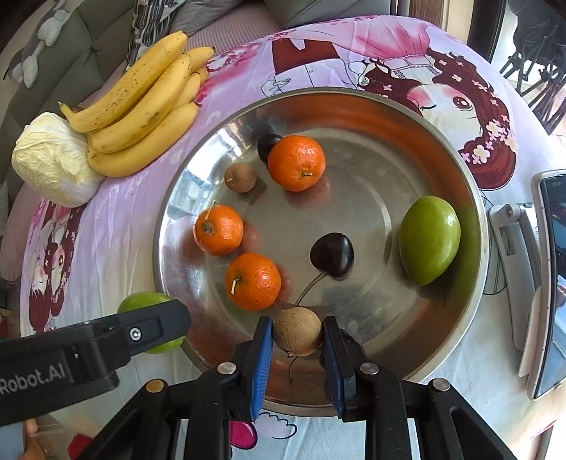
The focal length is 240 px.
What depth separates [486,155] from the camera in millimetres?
144

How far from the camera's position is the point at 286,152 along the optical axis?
15.7 cm

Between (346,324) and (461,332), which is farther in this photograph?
(346,324)

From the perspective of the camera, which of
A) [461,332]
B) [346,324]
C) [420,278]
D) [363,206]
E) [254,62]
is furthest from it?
[254,62]

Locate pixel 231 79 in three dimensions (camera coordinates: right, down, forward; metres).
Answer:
(-0.069, -0.203, 0.272)

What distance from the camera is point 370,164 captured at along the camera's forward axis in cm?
17.6

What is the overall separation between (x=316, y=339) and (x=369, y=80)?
242 mm

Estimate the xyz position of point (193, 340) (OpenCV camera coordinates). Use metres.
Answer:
(-0.062, 0.073, 0.143)

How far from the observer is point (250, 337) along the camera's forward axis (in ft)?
0.521

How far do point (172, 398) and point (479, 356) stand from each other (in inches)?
6.92

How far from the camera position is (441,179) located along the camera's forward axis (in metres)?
0.141

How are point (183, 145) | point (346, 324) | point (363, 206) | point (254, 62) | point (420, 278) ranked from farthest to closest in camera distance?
point (254, 62), point (183, 145), point (363, 206), point (346, 324), point (420, 278)

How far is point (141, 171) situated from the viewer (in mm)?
265

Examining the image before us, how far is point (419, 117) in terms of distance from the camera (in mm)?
143

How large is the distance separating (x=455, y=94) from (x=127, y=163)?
1.242 ft

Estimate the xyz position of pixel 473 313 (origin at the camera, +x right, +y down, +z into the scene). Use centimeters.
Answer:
(10.6, 4.3, 9.7)

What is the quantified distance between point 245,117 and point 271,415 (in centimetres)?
23.6

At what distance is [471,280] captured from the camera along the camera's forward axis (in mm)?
105

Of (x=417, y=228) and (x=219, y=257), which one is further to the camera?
(x=219, y=257)

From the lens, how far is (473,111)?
0.157 m

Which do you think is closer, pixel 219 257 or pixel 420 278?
pixel 420 278

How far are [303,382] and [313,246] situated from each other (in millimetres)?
89

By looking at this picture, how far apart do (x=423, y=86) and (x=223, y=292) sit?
0.270 meters
